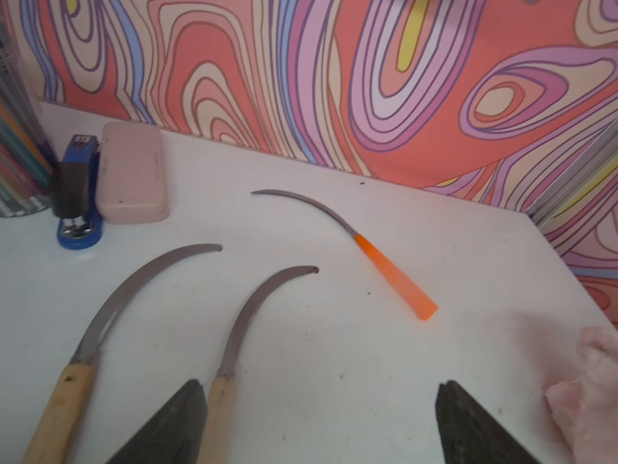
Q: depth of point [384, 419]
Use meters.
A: 0.278 m
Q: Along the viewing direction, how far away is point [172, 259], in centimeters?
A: 32.7 cm
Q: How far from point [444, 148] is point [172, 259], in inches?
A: 20.5 in
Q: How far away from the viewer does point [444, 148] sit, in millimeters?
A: 569 mm
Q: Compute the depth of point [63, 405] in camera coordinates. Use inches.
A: 8.2 in
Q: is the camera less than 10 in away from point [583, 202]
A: no
